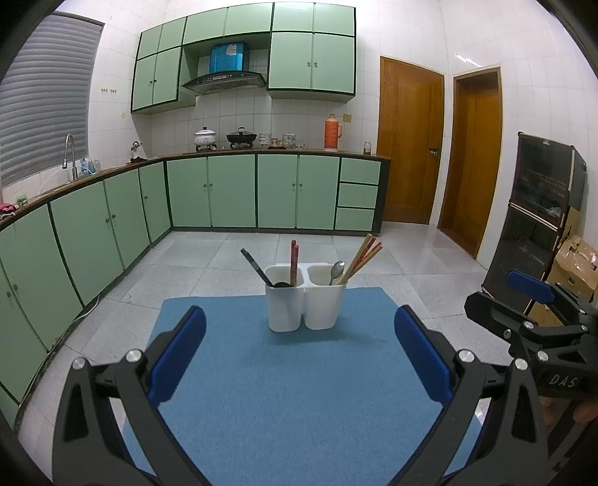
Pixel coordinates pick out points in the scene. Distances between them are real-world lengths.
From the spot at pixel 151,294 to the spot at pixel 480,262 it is 285 centimeters.
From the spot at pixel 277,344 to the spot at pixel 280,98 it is 245 centimeters.
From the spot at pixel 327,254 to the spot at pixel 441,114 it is 234 centimeters.
